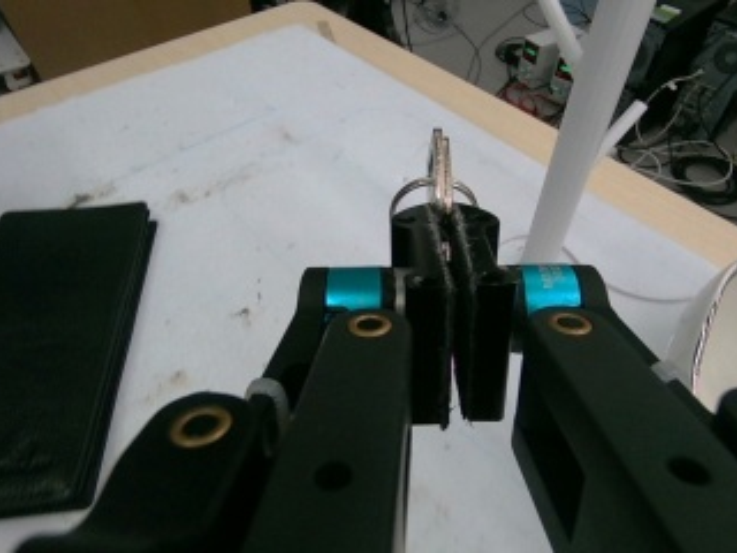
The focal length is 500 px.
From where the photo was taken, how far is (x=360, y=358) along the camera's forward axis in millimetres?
69

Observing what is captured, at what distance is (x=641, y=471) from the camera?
4.8 cm

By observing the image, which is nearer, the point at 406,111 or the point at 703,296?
the point at 703,296

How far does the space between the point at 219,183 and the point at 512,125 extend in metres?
0.249

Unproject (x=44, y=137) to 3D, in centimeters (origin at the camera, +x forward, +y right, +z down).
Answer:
(42.2, -26.2, -11.4)

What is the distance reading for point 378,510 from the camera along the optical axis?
47mm

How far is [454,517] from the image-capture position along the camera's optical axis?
0.223 metres

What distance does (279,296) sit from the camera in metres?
0.308

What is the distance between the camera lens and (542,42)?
1.594 m

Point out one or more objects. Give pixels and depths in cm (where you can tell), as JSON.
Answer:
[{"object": "keys", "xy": [438, 173]}, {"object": "white peg stand", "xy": [586, 139], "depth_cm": 21.9}]

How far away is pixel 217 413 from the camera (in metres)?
0.062

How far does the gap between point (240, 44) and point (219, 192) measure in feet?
0.770

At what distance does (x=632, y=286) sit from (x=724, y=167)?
1.413 metres

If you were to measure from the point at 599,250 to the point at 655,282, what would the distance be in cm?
3.9

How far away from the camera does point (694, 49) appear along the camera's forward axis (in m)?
1.332

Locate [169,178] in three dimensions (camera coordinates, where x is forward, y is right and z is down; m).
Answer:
(0.384, -0.148, -0.073)

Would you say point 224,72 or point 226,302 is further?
point 224,72

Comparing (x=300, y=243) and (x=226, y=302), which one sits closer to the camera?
(x=226, y=302)
